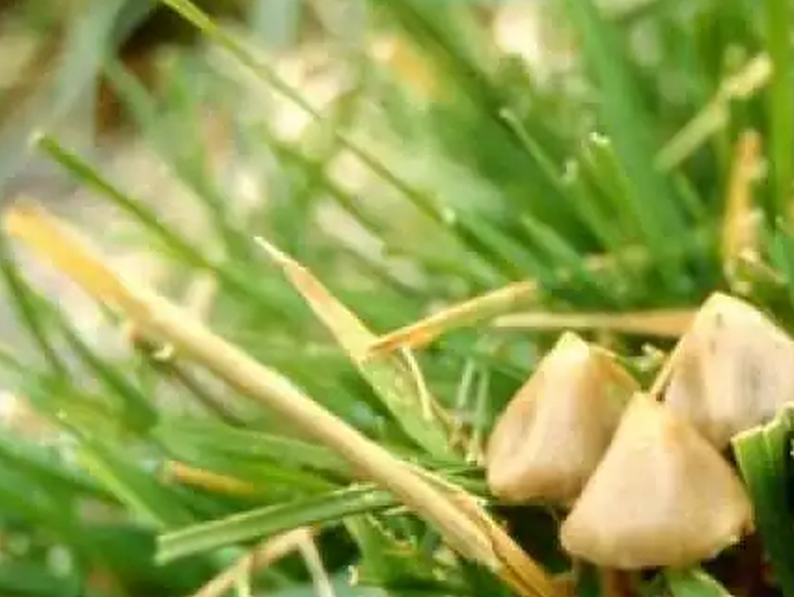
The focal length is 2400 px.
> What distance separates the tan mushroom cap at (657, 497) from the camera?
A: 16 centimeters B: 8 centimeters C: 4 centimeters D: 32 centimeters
A
